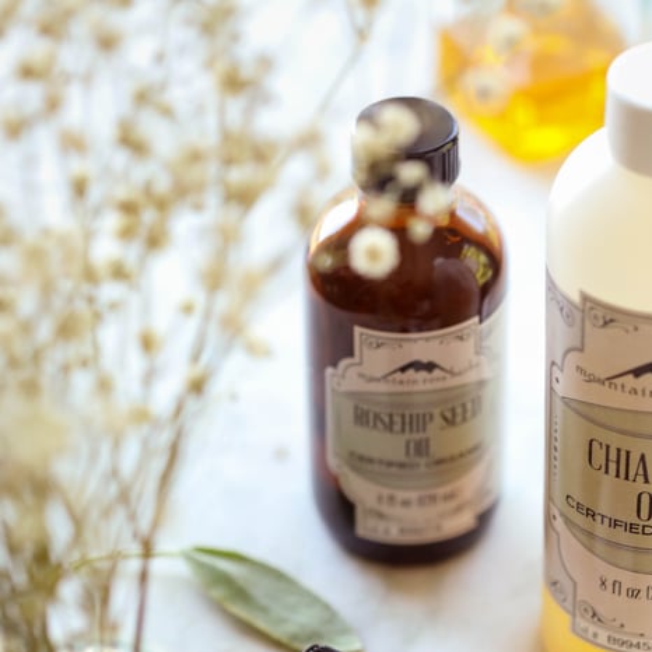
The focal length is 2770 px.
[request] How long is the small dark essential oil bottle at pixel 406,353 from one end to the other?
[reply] Estimated 111 mm.
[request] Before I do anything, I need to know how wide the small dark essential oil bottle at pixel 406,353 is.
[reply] I'd say 46 mm.
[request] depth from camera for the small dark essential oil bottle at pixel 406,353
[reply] Its depth is about 653 mm.
